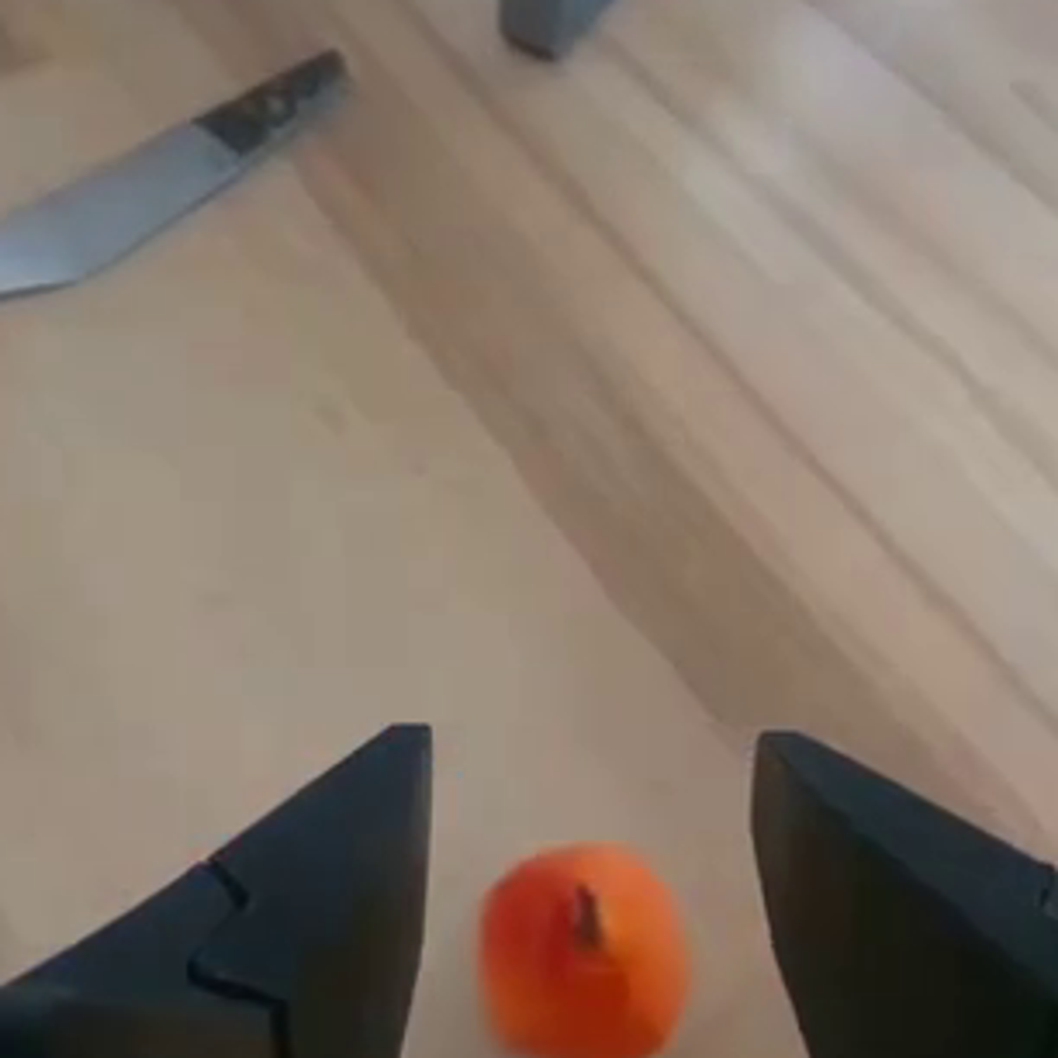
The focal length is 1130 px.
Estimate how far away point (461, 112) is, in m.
0.255
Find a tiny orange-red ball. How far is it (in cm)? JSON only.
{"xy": [582, 962], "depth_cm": 14.3}
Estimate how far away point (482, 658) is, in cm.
19.1
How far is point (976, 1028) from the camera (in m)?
0.066
